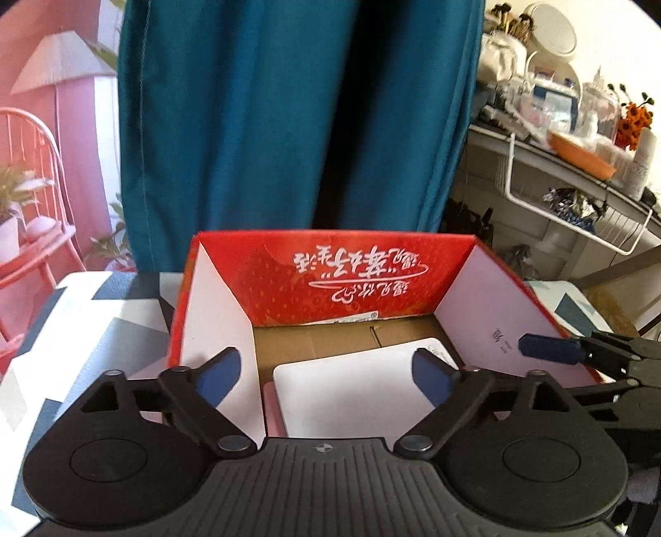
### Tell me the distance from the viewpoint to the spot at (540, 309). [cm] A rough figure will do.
About 24cm from the camera.

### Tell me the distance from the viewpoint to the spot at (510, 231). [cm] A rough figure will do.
About 101cm from the camera.

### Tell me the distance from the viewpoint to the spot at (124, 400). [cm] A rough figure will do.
About 7cm from the camera.

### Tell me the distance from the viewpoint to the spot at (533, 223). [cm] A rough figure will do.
About 96cm from the camera.

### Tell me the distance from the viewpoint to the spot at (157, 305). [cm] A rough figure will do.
About 35cm from the camera.

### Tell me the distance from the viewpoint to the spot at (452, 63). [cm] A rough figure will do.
About 29cm from the camera.

